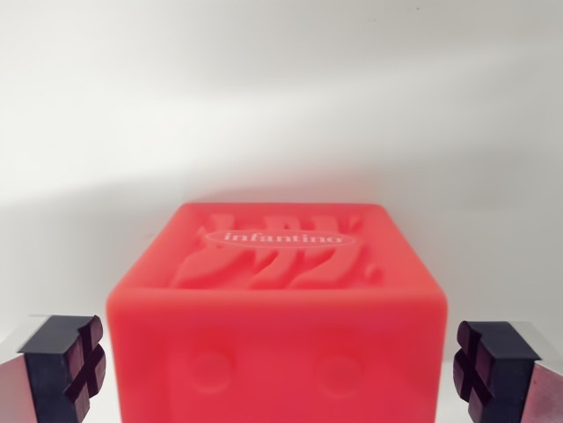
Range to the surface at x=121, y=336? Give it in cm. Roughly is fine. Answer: about 7 cm
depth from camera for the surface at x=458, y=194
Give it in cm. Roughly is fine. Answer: about 12 cm
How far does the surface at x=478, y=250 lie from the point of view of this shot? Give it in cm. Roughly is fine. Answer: about 12 cm
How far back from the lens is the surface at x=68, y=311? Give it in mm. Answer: about 127 mm
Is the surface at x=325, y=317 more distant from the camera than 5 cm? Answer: yes
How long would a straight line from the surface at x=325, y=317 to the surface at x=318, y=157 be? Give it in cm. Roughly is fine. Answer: about 5 cm
